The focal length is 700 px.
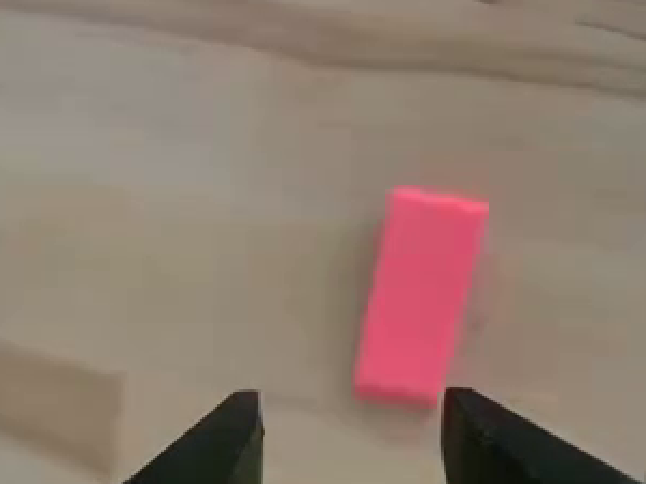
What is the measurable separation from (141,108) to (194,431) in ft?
0.305

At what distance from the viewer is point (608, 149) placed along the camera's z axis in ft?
0.465

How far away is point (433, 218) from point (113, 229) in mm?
75

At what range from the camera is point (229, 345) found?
16.6cm

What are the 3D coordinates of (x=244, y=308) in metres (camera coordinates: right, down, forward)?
(-0.019, 0.016, 0.164)

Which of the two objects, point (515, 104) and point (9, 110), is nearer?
point (515, 104)

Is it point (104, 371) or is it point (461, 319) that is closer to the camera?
point (461, 319)

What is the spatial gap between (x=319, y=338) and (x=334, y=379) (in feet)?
0.035

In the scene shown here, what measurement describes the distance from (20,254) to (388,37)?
0.103m

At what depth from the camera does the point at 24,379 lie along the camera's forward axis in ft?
0.591

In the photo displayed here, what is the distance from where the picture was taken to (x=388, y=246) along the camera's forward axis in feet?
0.493

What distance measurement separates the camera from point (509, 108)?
144 millimetres

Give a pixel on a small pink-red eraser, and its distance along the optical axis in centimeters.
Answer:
(423,325), 15.2 centimeters

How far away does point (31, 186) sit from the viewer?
6.60 inches

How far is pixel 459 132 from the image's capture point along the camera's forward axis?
0.481 feet

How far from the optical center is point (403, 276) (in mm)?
151

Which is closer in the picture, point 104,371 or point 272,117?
point 272,117

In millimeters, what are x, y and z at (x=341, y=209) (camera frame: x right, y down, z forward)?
(4, -7, 155)
